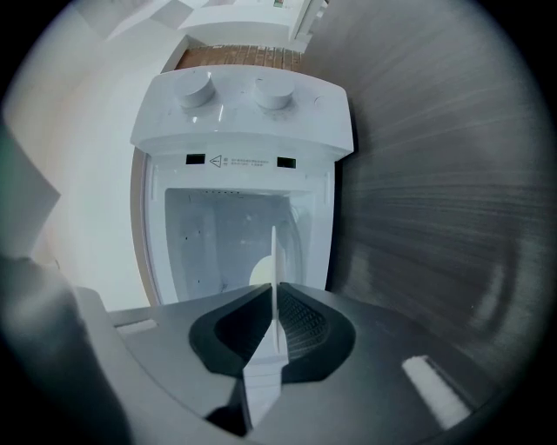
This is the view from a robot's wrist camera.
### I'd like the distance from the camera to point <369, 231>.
12.6 centimetres

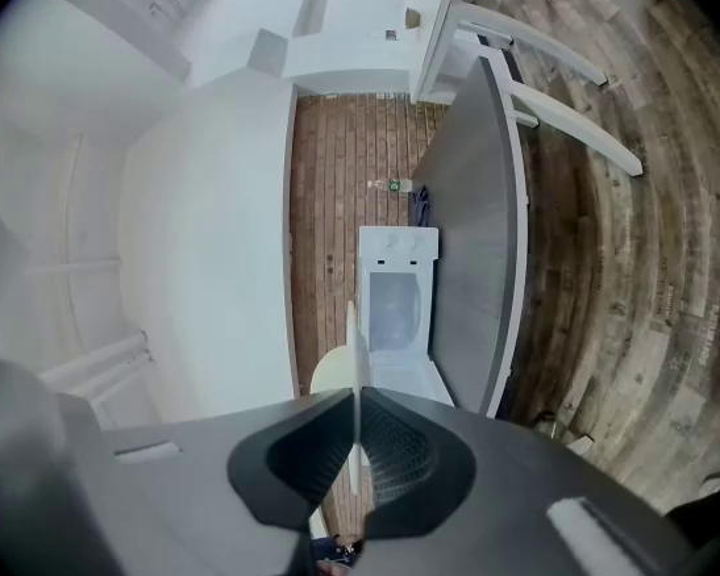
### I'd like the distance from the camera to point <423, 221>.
75.4 centimetres

